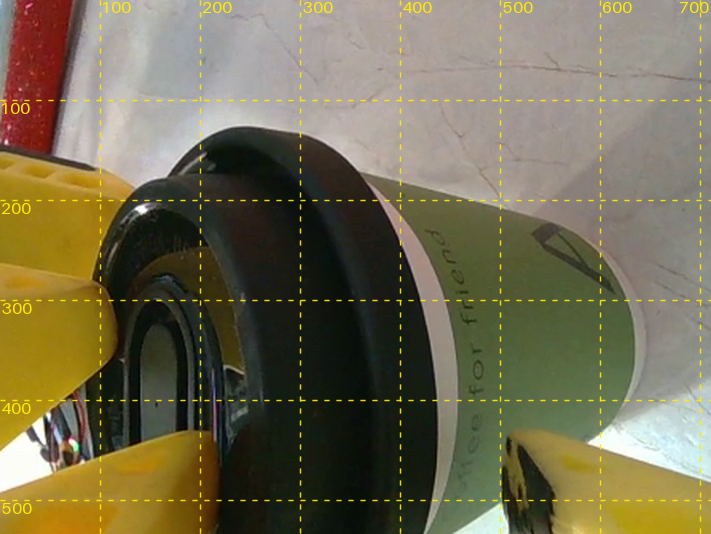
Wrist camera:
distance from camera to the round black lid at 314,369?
3.3 inches

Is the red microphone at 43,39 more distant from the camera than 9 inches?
yes

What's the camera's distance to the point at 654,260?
6.5 inches

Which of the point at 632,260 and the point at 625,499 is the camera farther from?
the point at 632,260

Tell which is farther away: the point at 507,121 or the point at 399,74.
the point at 399,74

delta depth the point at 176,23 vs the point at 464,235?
9.7 inches

